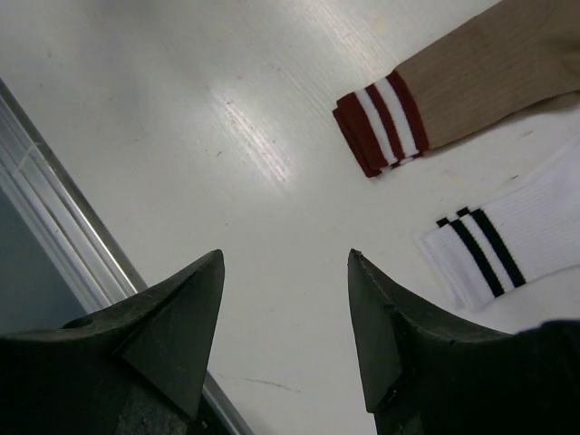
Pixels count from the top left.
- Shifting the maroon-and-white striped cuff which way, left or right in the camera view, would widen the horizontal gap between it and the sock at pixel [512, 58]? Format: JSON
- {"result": "left"}
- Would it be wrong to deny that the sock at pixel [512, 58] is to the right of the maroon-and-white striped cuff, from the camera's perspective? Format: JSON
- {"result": "yes"}
